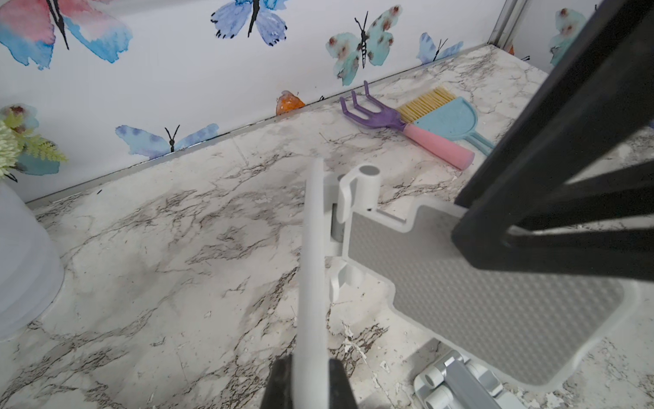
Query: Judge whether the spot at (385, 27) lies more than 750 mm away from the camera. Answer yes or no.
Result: No.
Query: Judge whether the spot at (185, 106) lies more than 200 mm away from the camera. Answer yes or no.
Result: Yes.
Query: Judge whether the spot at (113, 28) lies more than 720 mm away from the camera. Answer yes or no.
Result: No.
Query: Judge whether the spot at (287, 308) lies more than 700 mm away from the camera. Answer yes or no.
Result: No.
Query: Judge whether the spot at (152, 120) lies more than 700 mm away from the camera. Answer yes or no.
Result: No.
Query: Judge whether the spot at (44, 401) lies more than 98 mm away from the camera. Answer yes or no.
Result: Yes.
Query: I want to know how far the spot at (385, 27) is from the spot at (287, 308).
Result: 474 mm.
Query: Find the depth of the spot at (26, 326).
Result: 257 mm.
